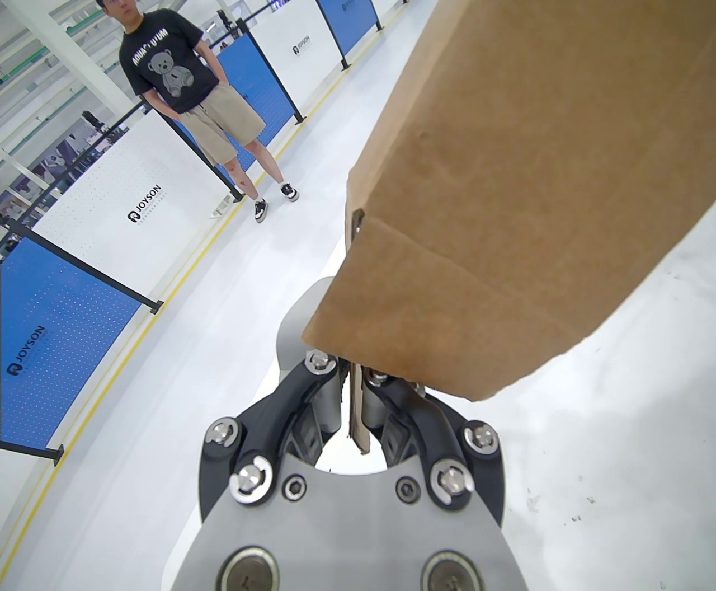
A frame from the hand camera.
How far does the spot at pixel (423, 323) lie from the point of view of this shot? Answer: Around 0.080 m.
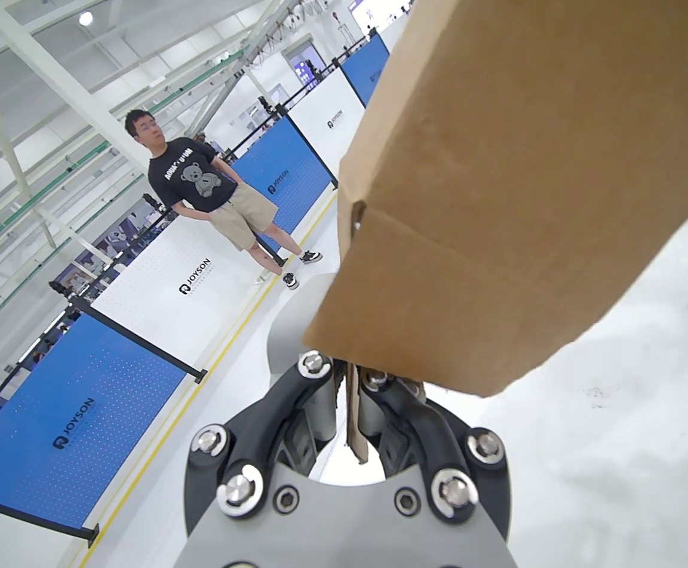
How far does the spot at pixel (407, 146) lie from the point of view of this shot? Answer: Around 0.054 m.
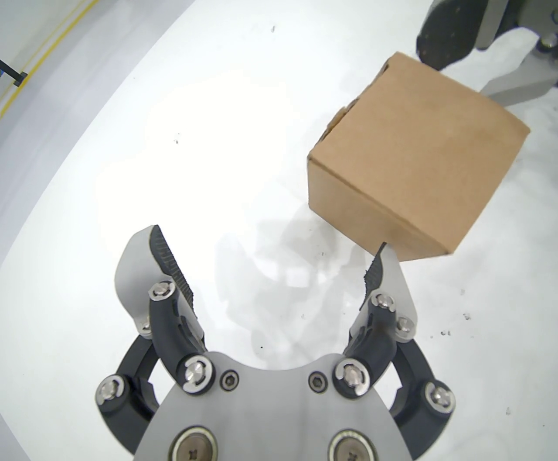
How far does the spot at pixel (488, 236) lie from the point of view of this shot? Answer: Around 0.156 m.
